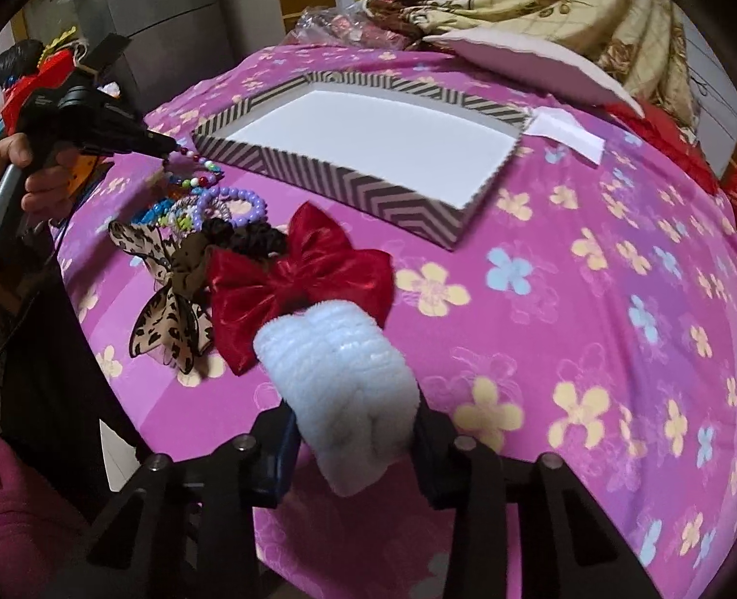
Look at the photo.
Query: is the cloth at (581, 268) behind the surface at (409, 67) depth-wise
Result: no
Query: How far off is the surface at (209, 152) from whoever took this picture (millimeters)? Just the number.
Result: 277
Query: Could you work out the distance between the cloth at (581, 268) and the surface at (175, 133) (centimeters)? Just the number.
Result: 56.7
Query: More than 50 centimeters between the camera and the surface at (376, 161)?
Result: no
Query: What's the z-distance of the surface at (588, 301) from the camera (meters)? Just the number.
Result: 0.168
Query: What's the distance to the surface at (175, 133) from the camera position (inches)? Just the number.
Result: 14.2
